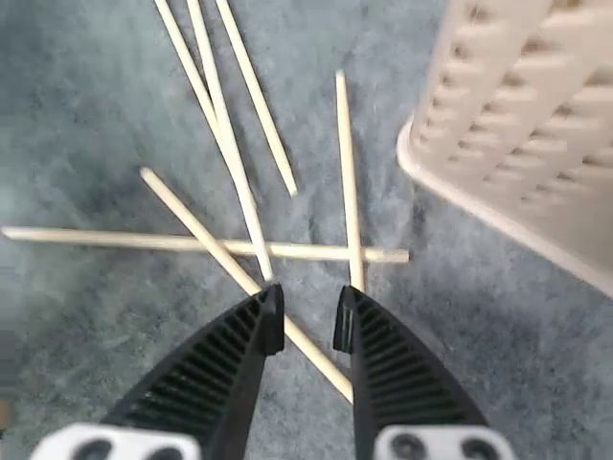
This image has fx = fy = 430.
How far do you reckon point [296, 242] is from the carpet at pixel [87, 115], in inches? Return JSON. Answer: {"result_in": 5.1}
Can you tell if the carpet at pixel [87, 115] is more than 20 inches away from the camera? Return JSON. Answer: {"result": false}
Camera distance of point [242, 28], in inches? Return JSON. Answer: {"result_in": 9.1}
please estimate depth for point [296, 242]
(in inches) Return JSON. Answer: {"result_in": 8.1}
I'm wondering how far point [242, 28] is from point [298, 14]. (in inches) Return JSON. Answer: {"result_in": 1.2}
